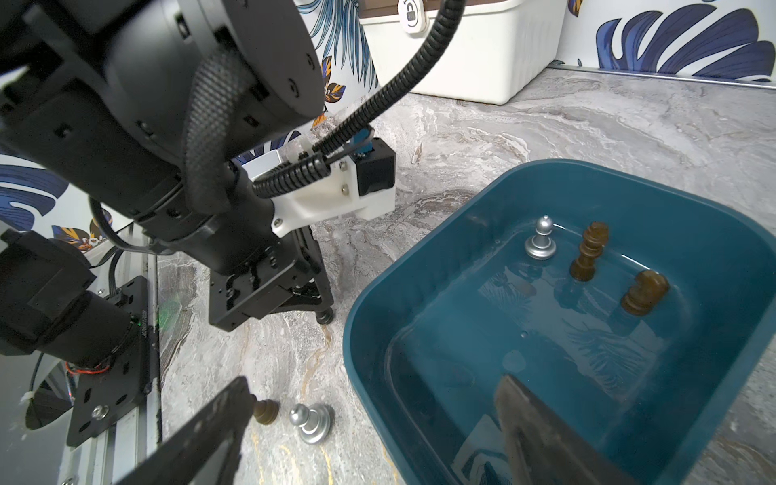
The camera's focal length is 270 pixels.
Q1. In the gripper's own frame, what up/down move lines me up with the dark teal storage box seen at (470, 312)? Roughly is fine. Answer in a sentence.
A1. The gripper should go 7 centimetres down.

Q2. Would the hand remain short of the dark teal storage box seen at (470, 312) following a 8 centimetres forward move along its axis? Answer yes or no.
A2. Yes.

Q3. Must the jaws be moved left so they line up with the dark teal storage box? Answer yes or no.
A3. No.

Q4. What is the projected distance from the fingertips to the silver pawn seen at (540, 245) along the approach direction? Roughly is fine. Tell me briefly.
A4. About 16 centimetres, forward only.

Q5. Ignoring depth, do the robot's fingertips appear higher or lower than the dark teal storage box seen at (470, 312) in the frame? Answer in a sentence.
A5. The robot's fingertips are lower in the frame.

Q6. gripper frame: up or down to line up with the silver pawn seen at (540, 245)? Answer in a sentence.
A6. Shift down.

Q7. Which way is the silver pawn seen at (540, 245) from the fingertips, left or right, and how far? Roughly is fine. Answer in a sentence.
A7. I'd say 15 centimetres to the right.

